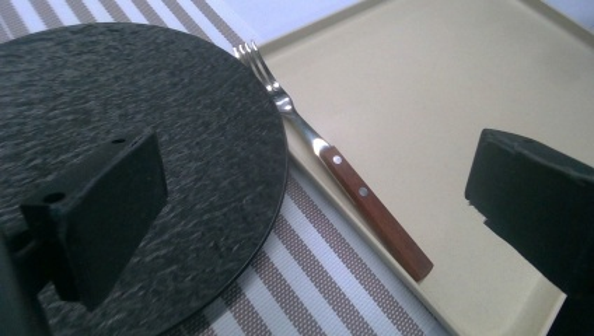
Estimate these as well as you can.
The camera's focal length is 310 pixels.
The picture puts pixel (387, 143) at a depth of 23 cm.
Between pixel (234, 81) and pixel (509, 83), the object deeper in the scene is pixel (509, 83).
In camera coordinates, pixel (74, 135) has a depth of 19 cm.
As far as I can tell, pixel (540, 275) is 20 cm from the camera.
Pixel (489, 123) sits 26 cm from the camera.
distance from pixel (489, 123) to pixel (234, 81) is roughly 22 cm
Pixel (451, 277) has a depth from the camera of 19 cm.
